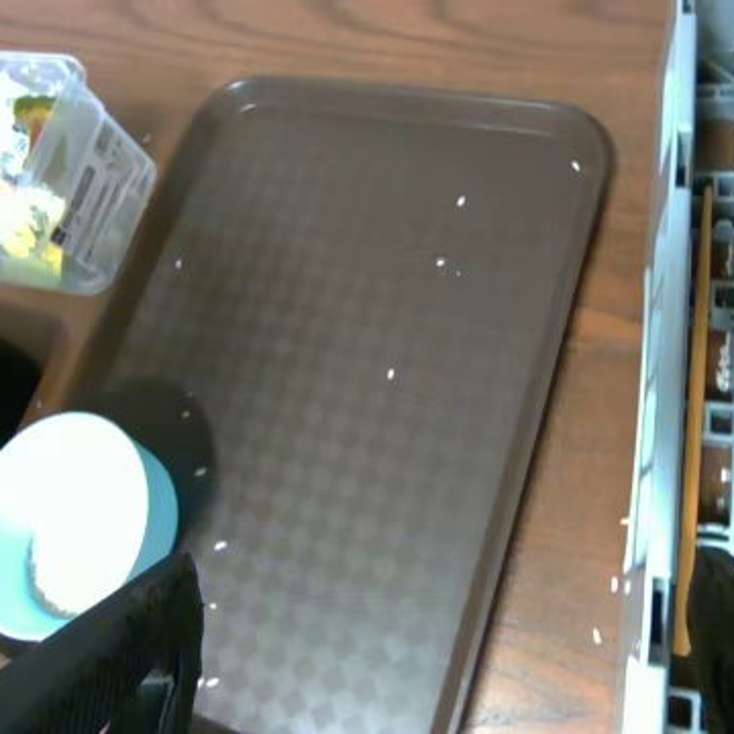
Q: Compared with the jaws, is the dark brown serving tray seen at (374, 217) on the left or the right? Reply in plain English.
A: Left!
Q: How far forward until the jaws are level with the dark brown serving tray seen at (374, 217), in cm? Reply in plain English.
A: Still 35.5 cm.
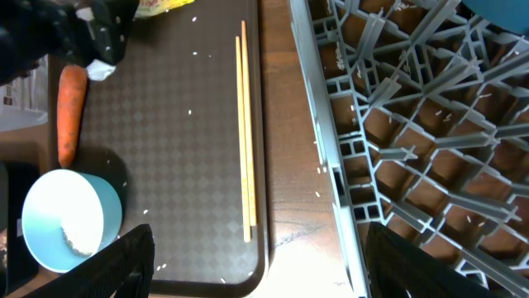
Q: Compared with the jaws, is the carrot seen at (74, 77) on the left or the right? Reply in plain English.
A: Left!
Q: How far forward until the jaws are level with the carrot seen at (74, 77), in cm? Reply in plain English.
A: Still 28.1 cm.
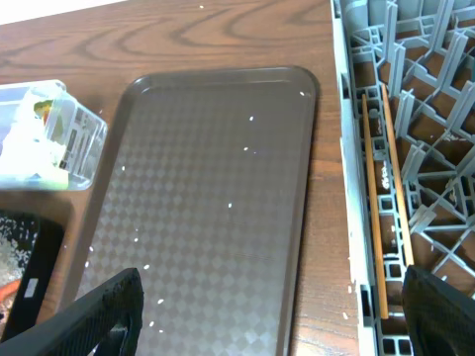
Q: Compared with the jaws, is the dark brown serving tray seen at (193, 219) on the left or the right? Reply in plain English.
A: Left!
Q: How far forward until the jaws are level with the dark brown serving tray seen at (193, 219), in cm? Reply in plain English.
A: Still 27.0 cm.
